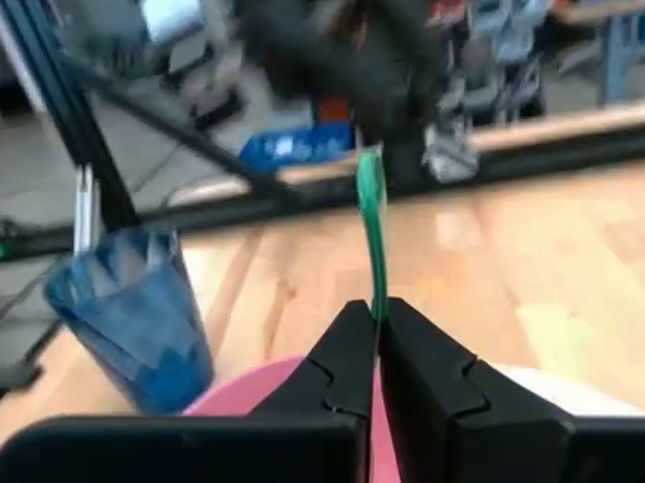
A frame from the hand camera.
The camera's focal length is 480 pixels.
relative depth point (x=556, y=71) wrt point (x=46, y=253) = 273 cm
